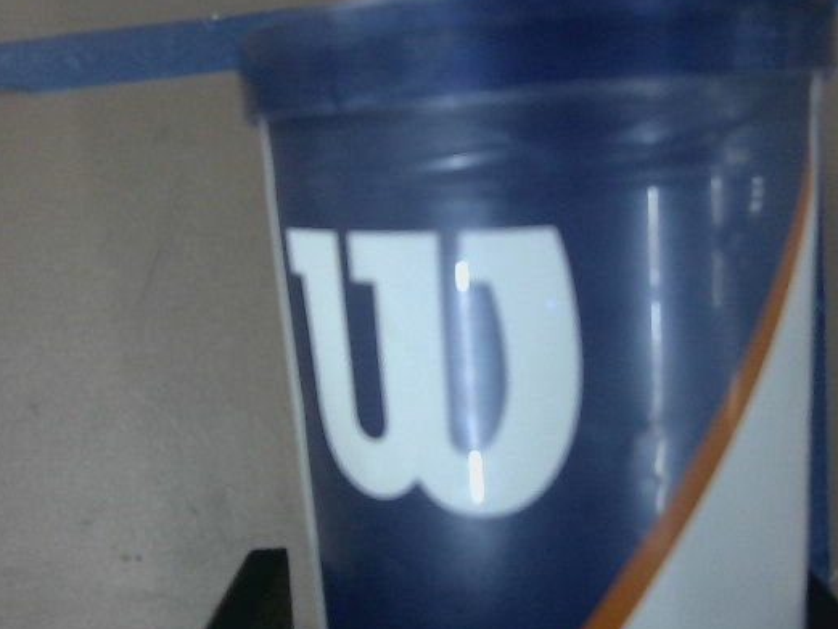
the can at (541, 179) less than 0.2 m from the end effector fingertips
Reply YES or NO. YES
